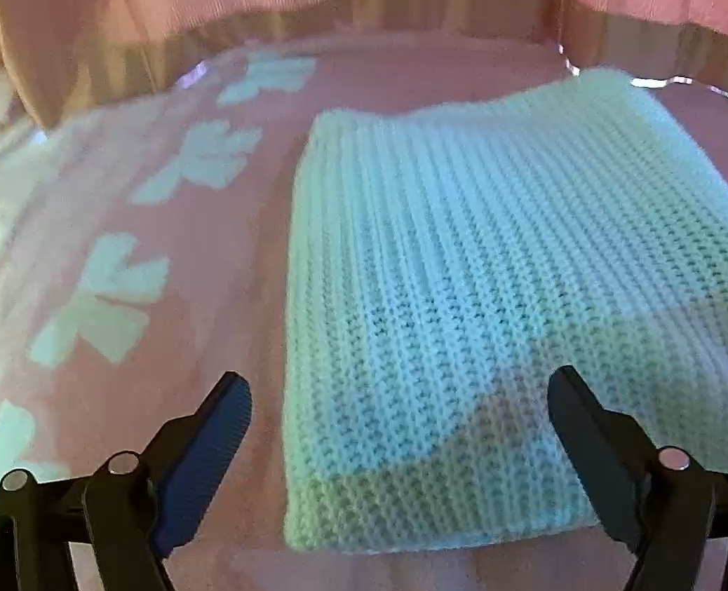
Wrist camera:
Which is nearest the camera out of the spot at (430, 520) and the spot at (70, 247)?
the spot at (430, 520)
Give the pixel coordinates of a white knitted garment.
(510, 289)
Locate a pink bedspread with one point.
(240, 511)
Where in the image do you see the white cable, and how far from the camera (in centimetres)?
There isn't a white cable in this view.
